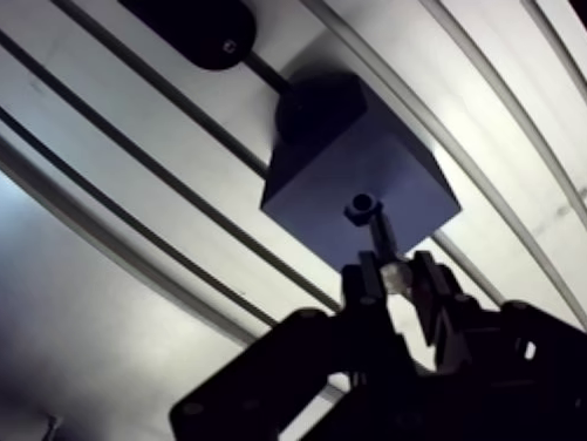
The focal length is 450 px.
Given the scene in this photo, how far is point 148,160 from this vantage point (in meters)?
0.30

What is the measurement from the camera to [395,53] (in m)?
0.25

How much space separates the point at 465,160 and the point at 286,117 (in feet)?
0.41

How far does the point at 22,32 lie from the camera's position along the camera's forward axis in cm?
24.4

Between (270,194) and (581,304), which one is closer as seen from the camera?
(270,194)

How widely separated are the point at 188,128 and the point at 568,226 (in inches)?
11.42

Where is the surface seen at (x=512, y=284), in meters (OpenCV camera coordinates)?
(0.179, 0.052, 0.334)

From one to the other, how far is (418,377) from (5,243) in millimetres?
357

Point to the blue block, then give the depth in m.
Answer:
[319, 176], 0.216 m

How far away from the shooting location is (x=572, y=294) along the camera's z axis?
0.35 m

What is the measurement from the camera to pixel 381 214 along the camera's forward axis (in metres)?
0.21

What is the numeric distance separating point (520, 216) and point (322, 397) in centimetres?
24.4

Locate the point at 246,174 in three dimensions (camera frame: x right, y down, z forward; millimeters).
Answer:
(-31, -31, 296)

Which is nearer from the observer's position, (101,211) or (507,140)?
(507,140)

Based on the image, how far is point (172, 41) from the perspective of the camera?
0.779ft

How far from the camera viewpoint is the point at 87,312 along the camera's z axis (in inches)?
14.21

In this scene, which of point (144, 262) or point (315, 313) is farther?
point (144, 262)

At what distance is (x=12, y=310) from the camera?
1.210 feet
